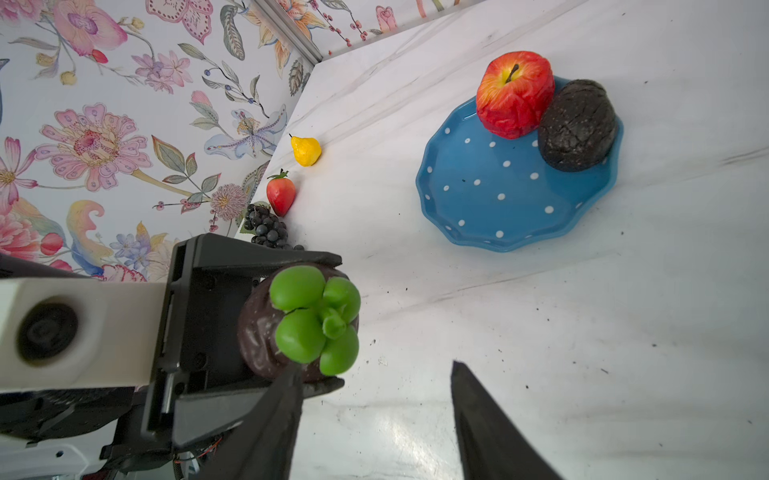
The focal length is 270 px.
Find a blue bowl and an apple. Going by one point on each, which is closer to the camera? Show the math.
Blue bowl: pixel (500, 202), depth ≈ 28.6 cm
Apple: pixel (516, 89), depth ≈ 24.9 cm
Compare the depths: 24.9 < 28.6
Answer: apple
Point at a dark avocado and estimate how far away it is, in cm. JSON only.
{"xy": [578, 125], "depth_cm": 21.5}
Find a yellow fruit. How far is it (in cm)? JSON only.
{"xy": [305, 147], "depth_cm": 51.7}
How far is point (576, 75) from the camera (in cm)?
29.4
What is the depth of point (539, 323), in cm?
23.8
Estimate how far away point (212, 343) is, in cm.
15.0
